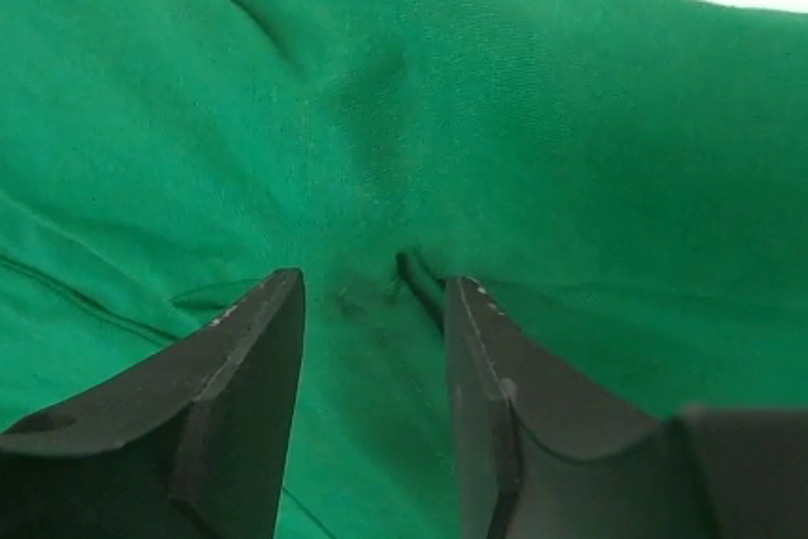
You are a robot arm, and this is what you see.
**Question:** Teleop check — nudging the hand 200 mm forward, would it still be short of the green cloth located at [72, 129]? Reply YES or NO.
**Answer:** NO

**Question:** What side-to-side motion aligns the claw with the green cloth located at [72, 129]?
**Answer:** My estimate is 0.087 m to the left.

